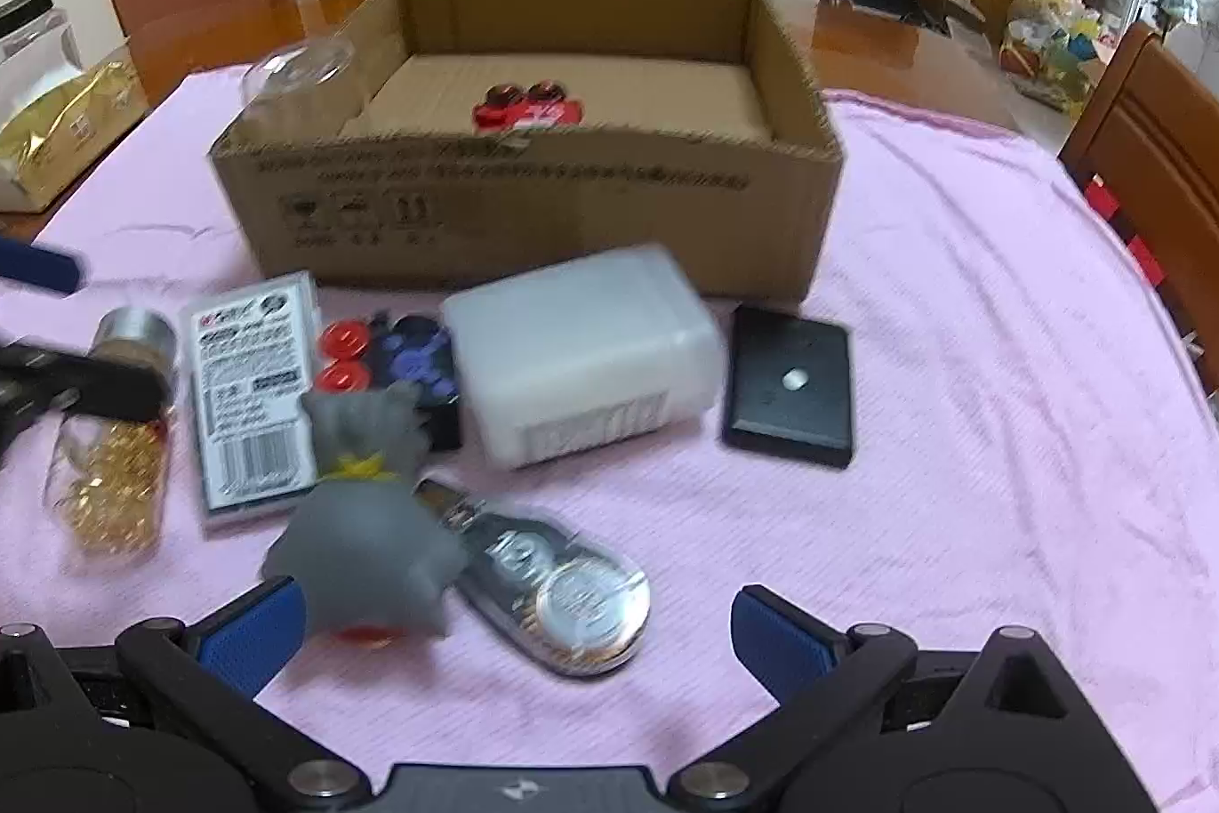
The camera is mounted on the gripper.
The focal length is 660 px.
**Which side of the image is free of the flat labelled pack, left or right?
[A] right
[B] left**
A

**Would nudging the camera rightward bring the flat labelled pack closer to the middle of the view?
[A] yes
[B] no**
B

